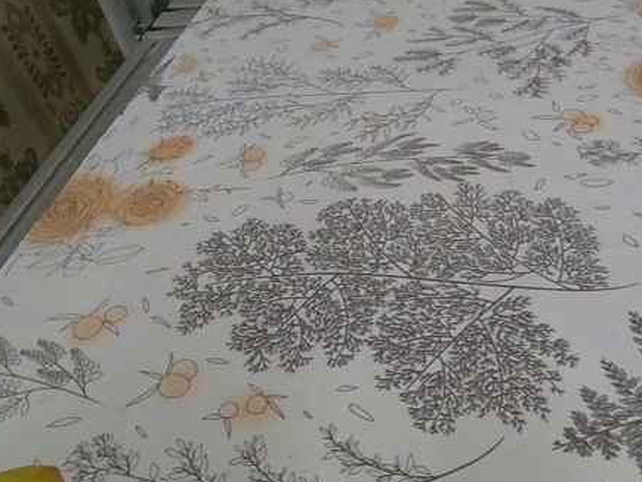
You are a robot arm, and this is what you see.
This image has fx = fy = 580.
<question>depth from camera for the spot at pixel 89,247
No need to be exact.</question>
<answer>10 inches</answer>
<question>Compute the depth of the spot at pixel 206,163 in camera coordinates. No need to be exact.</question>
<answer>11 inches</answer>
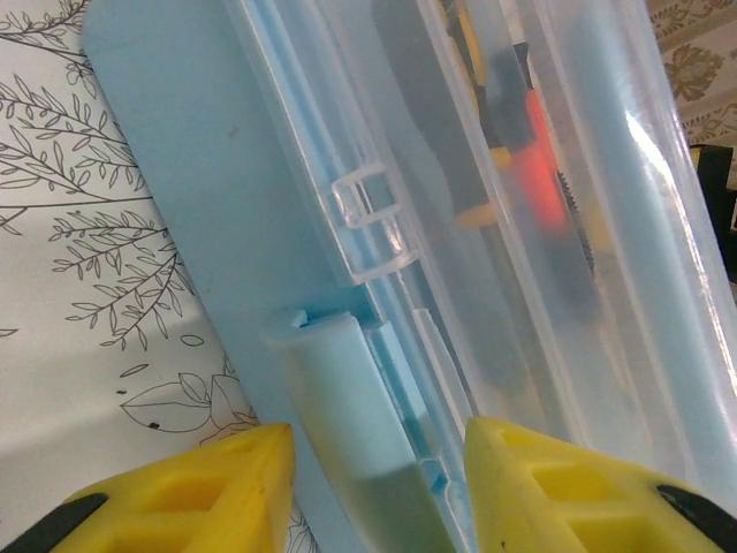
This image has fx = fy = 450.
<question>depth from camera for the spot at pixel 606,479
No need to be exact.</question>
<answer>3 inches</answer>
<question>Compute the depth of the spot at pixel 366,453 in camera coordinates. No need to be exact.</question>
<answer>4 inches</answer>
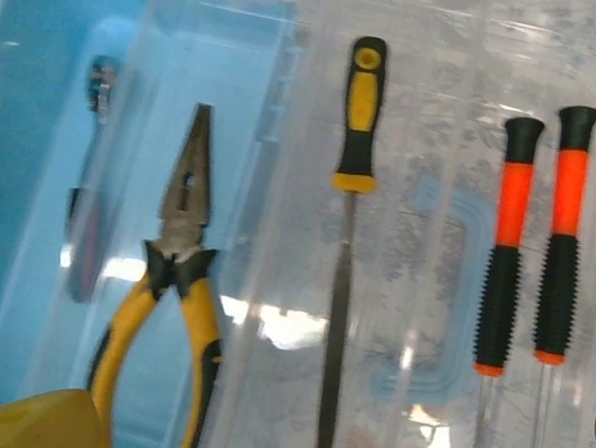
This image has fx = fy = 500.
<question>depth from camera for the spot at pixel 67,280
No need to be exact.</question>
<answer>12 inches</answer>
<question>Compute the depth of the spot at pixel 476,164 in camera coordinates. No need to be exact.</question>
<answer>12 inches</answer>
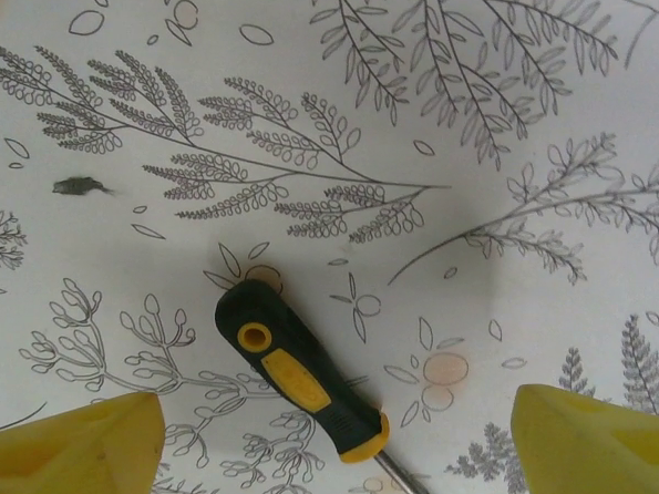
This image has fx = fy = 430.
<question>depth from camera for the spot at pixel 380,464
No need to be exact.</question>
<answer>5 inches</answer>
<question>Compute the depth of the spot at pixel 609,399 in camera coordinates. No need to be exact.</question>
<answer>5 inches</answer>
